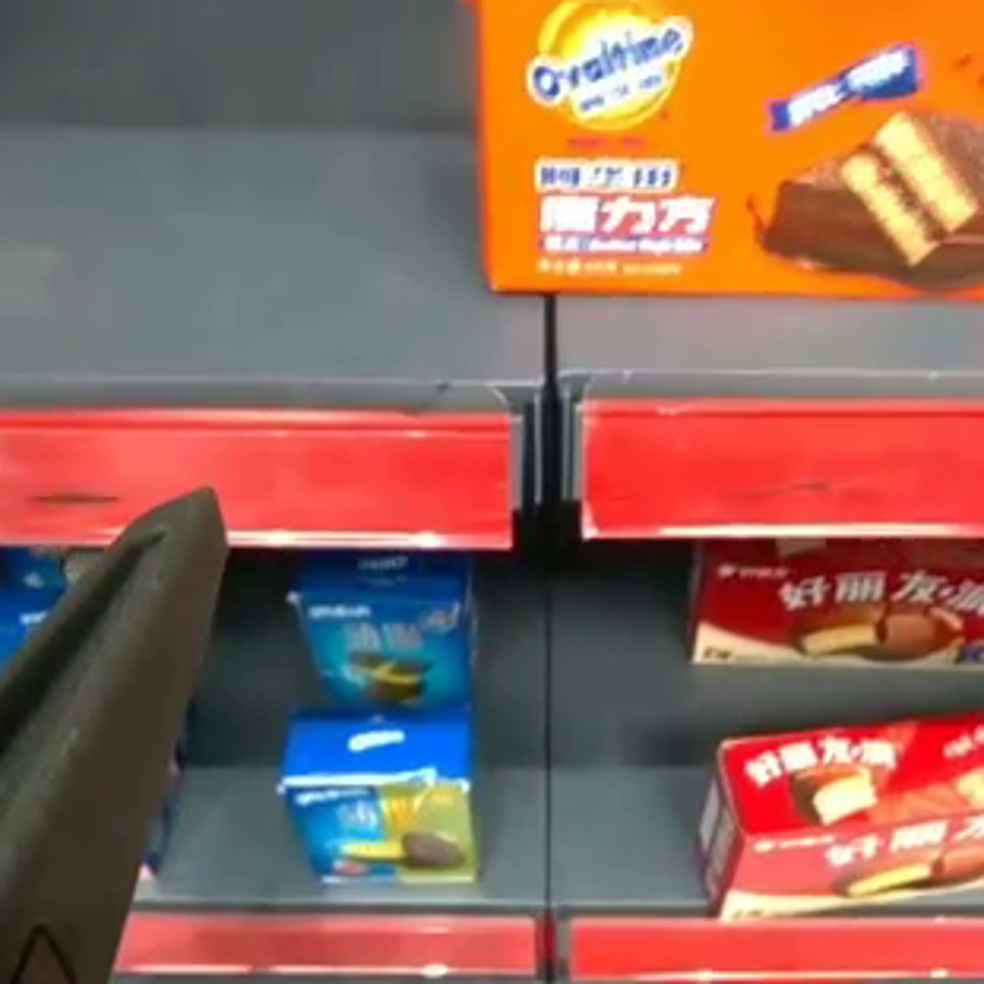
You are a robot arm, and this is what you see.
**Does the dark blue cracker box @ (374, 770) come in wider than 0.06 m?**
Yes.

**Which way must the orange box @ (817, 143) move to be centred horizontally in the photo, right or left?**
Left.

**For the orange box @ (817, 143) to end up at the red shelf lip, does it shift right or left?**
Left.

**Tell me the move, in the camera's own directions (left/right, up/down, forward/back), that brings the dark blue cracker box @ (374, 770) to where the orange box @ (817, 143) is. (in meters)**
0.162 m to the right, 0.218 m up and 0.256 m back.

